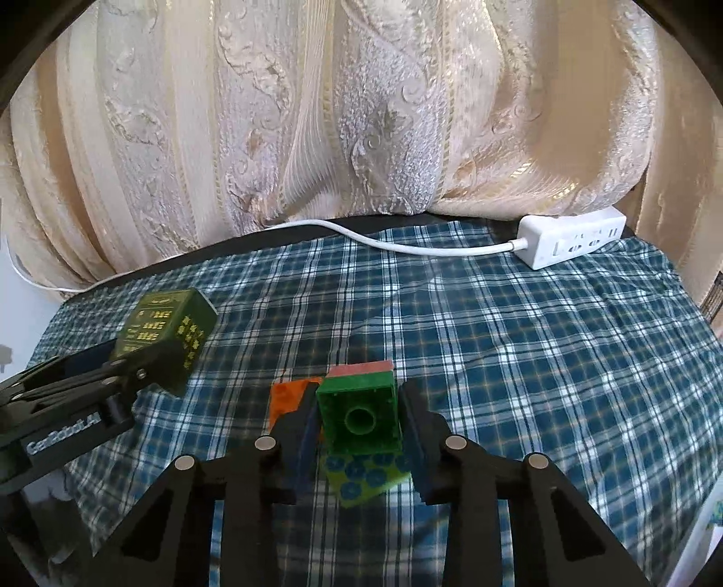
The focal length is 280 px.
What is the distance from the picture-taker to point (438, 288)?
0.224 m

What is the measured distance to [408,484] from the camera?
0.409ft

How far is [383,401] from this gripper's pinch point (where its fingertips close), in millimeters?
24

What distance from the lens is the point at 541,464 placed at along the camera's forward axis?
2.23 inches

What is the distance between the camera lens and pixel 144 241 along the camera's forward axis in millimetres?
328

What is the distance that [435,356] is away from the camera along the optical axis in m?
0.179

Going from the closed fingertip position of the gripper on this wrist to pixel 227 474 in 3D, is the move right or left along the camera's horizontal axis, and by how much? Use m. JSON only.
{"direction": "left", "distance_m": 0.039}

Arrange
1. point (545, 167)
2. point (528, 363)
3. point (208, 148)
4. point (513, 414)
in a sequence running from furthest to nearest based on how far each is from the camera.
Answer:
point (208, 148), point (545, 167), point (528, 363), point (513, 414)

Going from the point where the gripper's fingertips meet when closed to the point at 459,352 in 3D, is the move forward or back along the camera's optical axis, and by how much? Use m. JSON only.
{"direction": "forward", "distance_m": 0.049}

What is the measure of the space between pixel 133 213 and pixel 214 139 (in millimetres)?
182

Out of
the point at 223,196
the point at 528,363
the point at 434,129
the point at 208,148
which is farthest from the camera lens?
the point at 223,196

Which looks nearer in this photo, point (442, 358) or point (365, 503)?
point (365, 503)

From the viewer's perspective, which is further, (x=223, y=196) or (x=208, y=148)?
(x=223, y=196)

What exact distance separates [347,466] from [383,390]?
5.1 centimetres

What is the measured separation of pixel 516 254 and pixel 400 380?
0.580 feet

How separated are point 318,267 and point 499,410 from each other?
20.4cm

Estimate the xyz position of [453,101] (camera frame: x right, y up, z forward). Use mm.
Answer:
(74, 180, 171)

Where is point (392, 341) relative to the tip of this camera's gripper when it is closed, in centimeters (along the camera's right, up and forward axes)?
(1.9, 2.0, 6.4)

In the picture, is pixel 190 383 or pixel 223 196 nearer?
pixel 190 383

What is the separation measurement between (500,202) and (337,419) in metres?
0.251

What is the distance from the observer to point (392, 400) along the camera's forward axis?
10.5 centimetres

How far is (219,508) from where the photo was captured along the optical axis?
0.119 m

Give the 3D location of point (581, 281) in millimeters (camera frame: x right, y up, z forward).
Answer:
(211, 35, 207)

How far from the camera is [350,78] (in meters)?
0.150

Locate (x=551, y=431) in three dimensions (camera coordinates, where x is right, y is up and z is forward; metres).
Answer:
(0.110, -0.067, 0.126)

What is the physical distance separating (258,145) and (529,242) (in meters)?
0.292

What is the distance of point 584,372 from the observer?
145 mm
